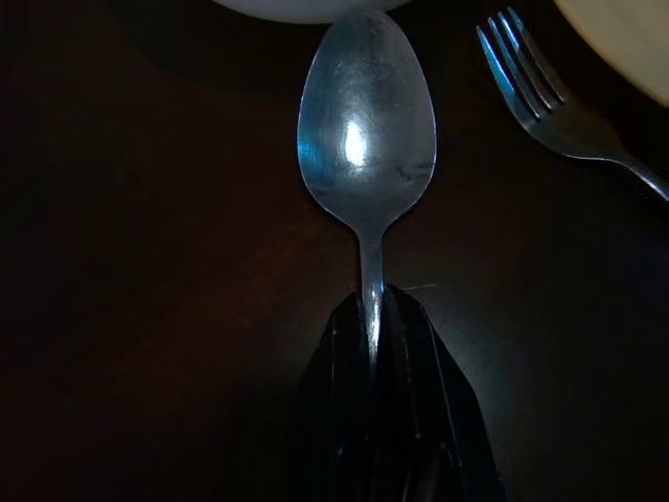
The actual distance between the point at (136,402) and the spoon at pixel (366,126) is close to 0.094 m.
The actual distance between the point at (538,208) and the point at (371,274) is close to 0.051 m.
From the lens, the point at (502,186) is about 0.122 m away.
